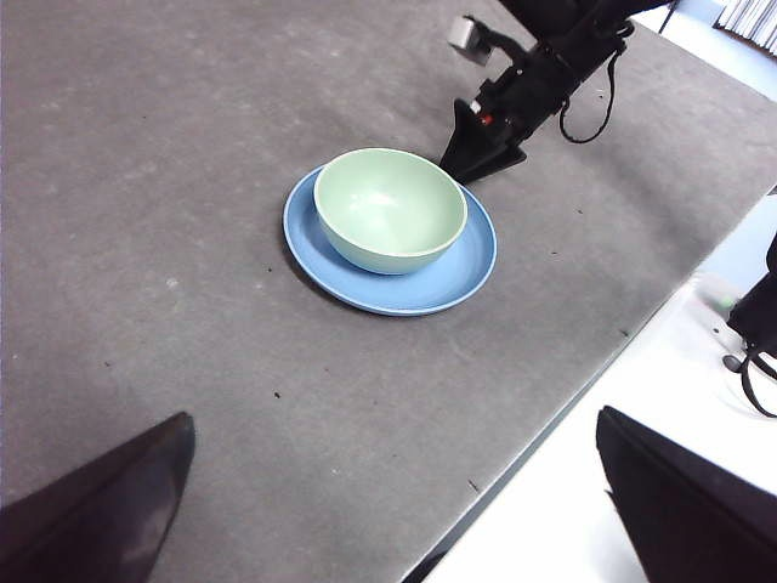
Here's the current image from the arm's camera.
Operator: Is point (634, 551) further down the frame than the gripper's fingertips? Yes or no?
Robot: Yes.
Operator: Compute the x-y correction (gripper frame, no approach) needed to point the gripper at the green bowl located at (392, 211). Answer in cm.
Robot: It's 0.6 centimetres left and 4.6 centimetres down.
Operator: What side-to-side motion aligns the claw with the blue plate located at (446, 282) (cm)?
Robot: Something like 4.3 centimetres right.
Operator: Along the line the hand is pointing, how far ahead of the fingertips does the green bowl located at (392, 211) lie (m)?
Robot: About 0.437 metres along the axis.
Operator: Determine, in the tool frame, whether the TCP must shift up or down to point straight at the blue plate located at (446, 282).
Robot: Go down.
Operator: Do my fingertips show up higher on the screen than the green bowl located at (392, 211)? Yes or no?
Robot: No.
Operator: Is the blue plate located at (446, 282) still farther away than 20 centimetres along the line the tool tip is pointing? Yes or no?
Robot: yes
